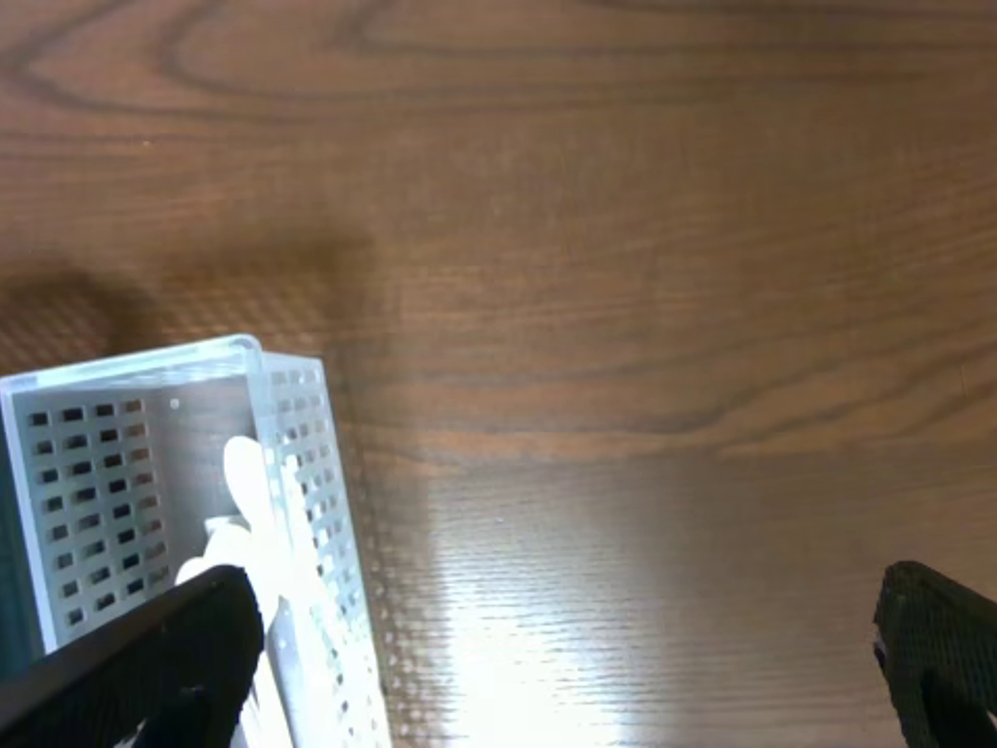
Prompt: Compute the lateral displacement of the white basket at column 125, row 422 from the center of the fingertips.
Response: Left: 232 millimetres.

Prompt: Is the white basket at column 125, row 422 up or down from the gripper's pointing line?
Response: Down.

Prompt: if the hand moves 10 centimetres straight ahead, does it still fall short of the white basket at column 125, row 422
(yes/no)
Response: Yes.

